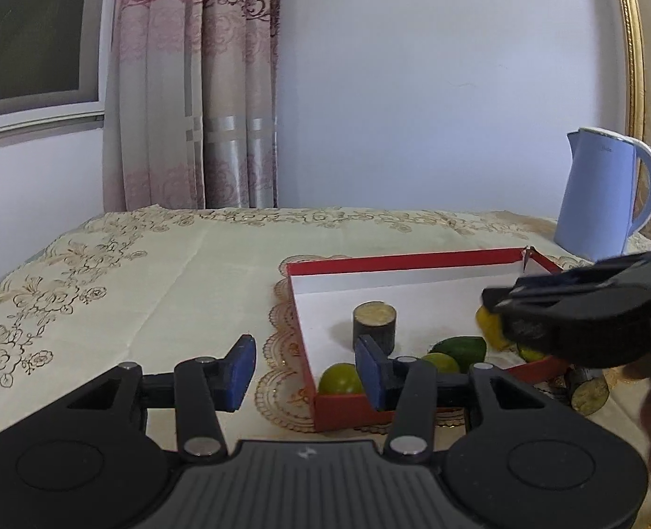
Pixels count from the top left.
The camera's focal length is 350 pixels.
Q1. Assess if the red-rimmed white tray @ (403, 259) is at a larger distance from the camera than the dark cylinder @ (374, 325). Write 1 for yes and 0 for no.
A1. 1

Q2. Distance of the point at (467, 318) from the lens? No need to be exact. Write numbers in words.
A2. thirty-two centimetres

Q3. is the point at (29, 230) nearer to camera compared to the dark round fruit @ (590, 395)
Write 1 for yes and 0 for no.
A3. 0

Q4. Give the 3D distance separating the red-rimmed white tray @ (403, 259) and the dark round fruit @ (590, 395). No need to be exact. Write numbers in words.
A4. twenty-four centimetres

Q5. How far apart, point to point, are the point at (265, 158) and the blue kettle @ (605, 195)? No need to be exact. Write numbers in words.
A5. ninety-eight centimetres

